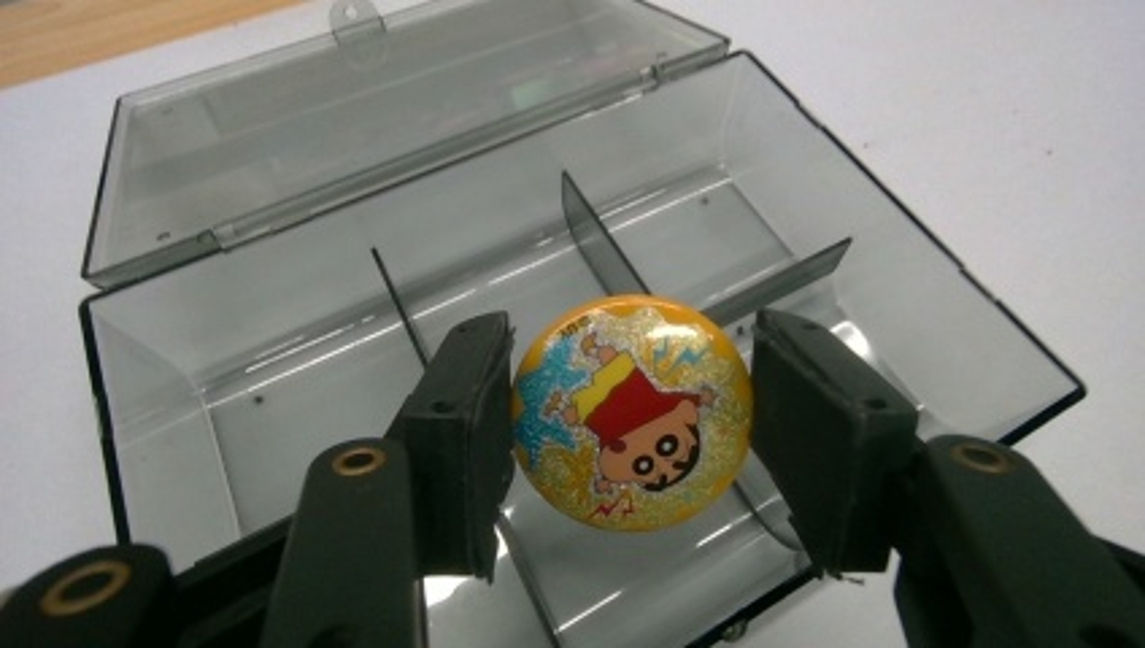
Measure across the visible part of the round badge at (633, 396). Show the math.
Physical size ≈ 3.7 cm
Edges: (633, 295), (633, 530)
Size in the image = 530 - 295 = 235 px
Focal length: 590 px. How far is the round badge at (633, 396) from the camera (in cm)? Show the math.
Distance from the camera = focal length * physical size / size in the image = 590 * 3.7 / 235 = 9.3 cm
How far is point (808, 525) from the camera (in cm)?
7.9
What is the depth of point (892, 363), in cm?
16.8
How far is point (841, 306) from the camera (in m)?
0.18
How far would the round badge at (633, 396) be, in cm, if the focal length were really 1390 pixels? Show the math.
Distance from the camera = focal length * physical size / size in the image = 1390 * 3.7 / 235 = 21.9 cm
